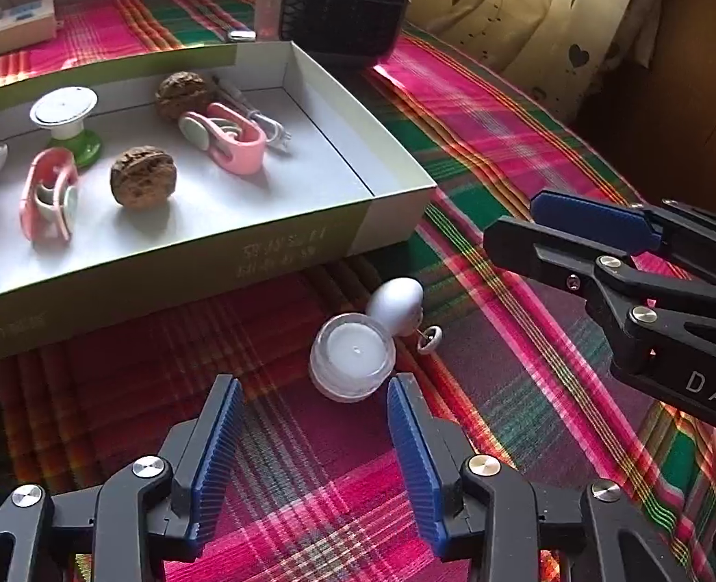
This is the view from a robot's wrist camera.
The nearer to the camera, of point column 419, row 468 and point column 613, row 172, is point column 419, row 468.
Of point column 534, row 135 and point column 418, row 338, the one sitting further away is point column 534, row 135.
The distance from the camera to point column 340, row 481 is thirteen centimetres.
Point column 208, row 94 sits twenty centimetres from the camera.
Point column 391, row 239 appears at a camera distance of nineteen centimetres.
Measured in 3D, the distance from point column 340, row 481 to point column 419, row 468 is five centimetres.
